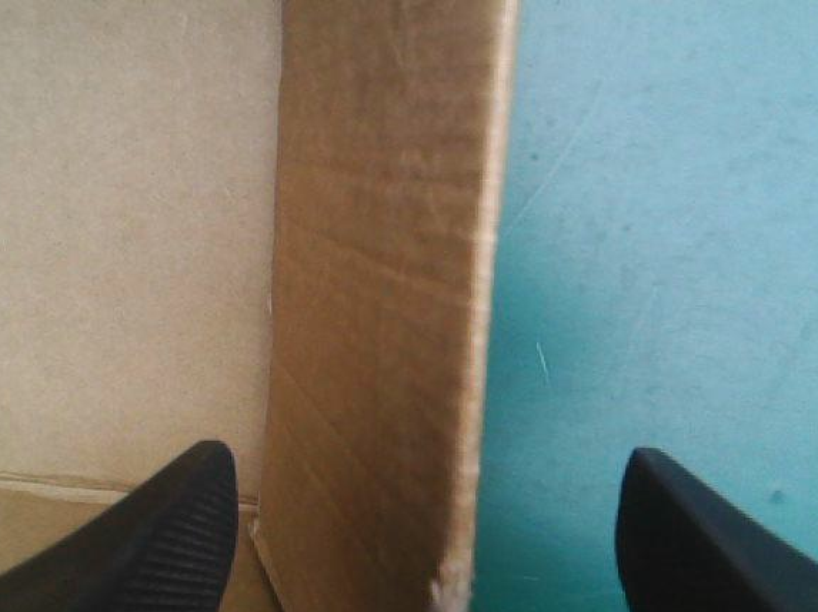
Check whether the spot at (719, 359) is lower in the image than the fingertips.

No.

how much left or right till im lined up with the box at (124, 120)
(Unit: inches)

Estimate: 3.2 in to the left.

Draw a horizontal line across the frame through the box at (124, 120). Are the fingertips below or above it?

In the frame, the fingertips are below the box at (124, 120).

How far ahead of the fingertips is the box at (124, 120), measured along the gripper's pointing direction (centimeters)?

9.2 cm more.

